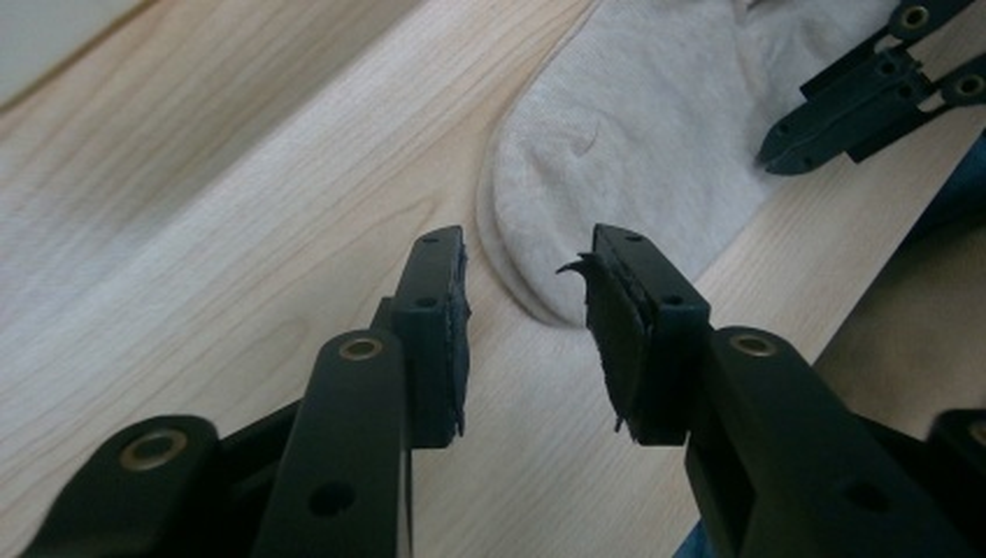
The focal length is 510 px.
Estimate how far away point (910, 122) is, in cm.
13.3
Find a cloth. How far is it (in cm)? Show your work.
Position in the image: (624, 145)
Endpoints: (567, 40), (765, 199)
Apparent span = √((765 − 567)² + (199 − 40)²) = 254 px
Actual span ≈ 8.4 cm
Distance from the camera = focal length × actual span / apparent span = 510 × 8.4 / 254 = 16.9 cm
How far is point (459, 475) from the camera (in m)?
0.140
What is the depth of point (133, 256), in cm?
12.7
